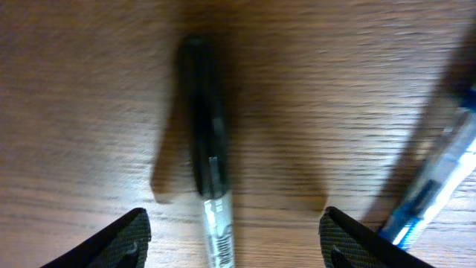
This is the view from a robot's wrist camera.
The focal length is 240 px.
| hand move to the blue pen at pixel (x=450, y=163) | 66 mm to the right, 32 mm up, 9 mm back. |
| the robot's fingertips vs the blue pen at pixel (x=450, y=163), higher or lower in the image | Lower. |
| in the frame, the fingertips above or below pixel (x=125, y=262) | Above. |
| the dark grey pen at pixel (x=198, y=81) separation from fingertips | 56 mm. |
